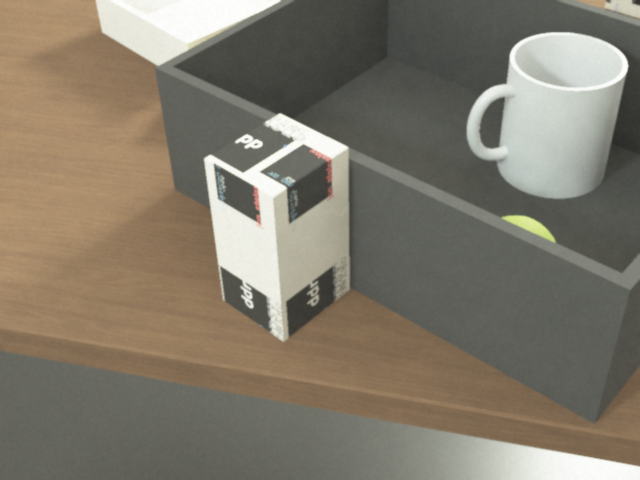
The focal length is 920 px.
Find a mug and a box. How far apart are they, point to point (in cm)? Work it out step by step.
Mug: pixel (553, 119), depth ≈ 71.8 cm
Box: pixel (281, 223), depth ≈ 58.8 cm
Offset across the image ≈ 22.4 cm
Depth offset = 71.8 - 58.8 = 13.0 cm
Straight-line distance = sqrt(offset across the image^2 + depth offset^2) = sqrt(22.4^2 + 13.0^2) = 25.9 cm
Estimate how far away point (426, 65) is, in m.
0.922
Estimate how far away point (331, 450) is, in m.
1.359
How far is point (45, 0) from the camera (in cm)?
108.2
